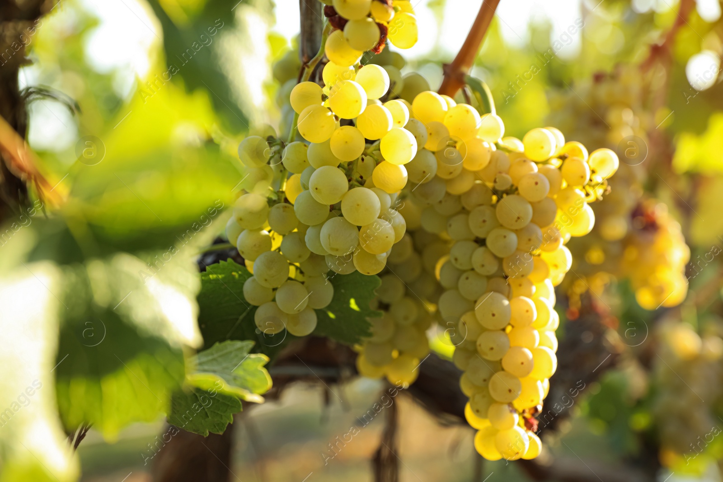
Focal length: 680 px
Tell me the distance from the viewpoint to the green vine leaf at <232, 371>.

It's roughly 13.8 in from the lens.

Which one's nearer, the cluster of white grapes at <404, 310> or the grape leaf at <124, 339>?

The grape leaf is nearer the lens.

